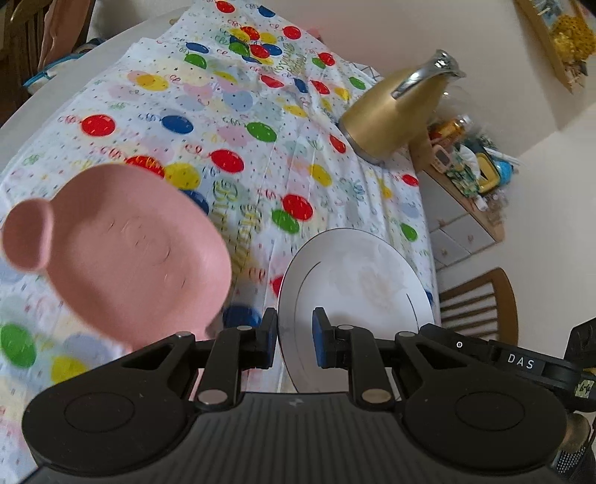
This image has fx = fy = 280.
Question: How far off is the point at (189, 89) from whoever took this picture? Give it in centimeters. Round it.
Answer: Roughly 36 cm.

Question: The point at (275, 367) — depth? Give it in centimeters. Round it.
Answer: Roughly 27 cm.

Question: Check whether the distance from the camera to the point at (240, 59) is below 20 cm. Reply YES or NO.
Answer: NO.

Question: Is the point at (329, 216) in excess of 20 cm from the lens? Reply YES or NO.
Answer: YES.

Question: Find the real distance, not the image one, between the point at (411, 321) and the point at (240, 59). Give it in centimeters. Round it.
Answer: Roughly 56 cm.

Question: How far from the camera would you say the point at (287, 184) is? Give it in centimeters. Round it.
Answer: Roughly 39 cm.

